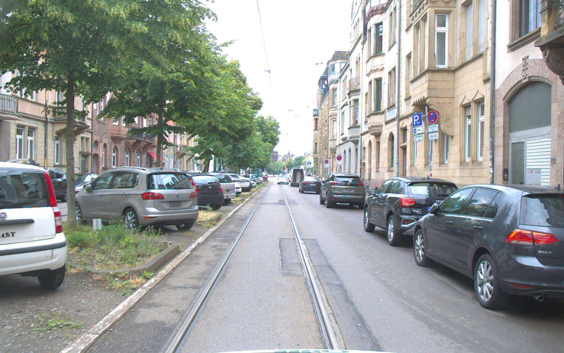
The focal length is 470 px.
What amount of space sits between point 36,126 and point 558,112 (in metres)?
28.7

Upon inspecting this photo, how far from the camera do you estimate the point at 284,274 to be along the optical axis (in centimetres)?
717

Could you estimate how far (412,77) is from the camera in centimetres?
2076

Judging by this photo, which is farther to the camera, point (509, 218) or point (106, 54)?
point (106, 54)

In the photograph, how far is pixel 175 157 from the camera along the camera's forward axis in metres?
69.6

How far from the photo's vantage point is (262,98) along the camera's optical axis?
115ft

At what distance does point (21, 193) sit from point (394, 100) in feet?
84.0

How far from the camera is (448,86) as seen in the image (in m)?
18.6

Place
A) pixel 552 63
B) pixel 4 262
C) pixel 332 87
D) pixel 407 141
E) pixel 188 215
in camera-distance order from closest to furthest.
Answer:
pixel 4 262
pixel 552 63
pixel 188 215
pixel 407 141
pixel 332 87

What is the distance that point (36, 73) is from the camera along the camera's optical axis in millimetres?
9002

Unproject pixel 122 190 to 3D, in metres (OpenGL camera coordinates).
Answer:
(-4.02, -0.40, -11.64)

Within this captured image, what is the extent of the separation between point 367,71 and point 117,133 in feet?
77.0

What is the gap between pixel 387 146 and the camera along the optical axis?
30022 mm

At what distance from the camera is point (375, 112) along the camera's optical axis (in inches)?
1249

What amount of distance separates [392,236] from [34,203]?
7610mm

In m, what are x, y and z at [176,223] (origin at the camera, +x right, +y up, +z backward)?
(-2.76, -1.19, -11.88)

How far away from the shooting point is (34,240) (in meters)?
5.25

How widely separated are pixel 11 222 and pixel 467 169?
15457 mm

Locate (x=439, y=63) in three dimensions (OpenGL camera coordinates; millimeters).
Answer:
(6609, 4545, -20470)

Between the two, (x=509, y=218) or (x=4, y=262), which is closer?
(x=4, y=262)

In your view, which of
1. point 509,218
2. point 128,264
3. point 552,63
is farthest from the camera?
point 552,63

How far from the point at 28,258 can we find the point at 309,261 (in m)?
4.55

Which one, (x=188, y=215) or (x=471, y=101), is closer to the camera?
(x=188, y=215)
